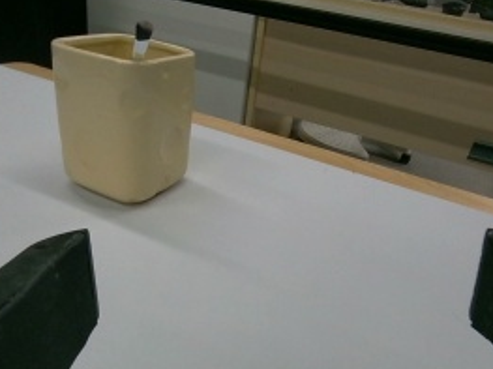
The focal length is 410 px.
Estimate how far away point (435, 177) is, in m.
2.049
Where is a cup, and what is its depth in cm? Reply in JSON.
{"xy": [124, 96], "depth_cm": 26.6}
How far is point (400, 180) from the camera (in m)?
0.483
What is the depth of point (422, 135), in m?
1.379
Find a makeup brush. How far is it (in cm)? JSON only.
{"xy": [143, 27], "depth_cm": 24.2}
